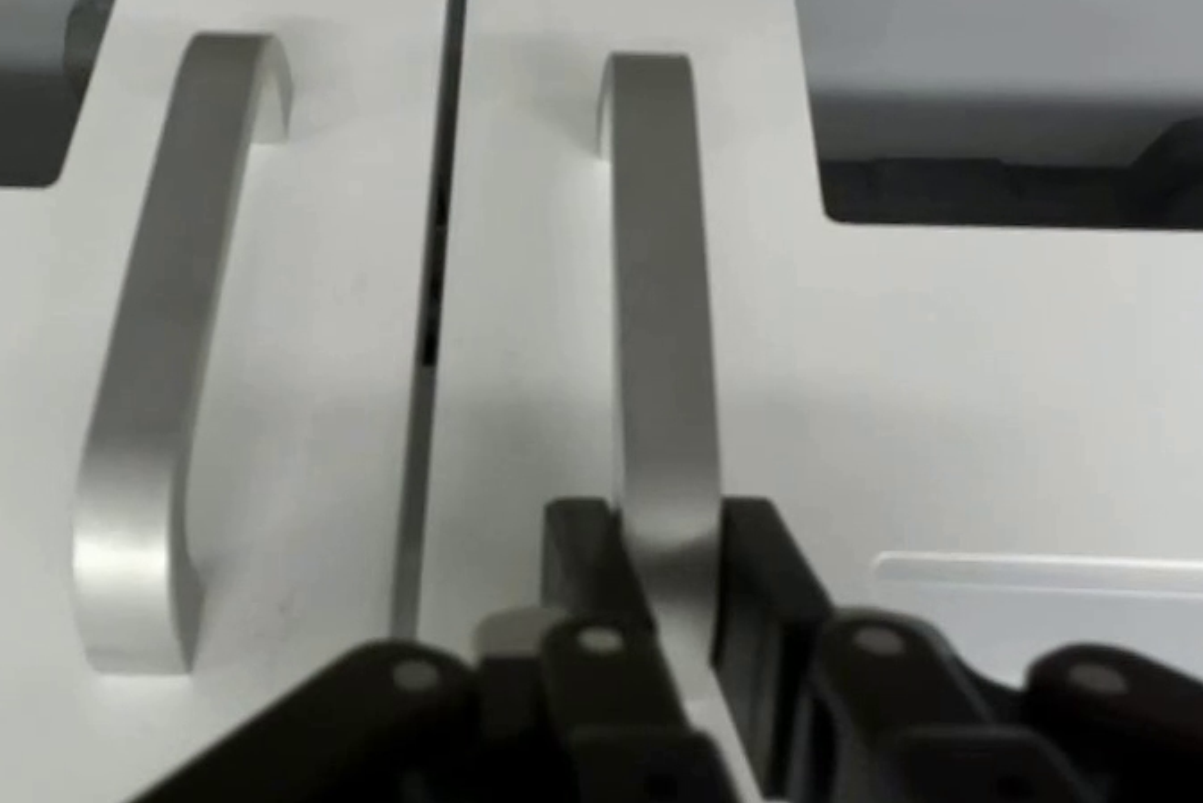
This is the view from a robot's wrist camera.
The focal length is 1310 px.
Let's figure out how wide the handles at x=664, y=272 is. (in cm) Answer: About 1.3 centimetres across.
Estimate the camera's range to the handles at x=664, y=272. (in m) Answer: Somewhere near 0.182 metres.
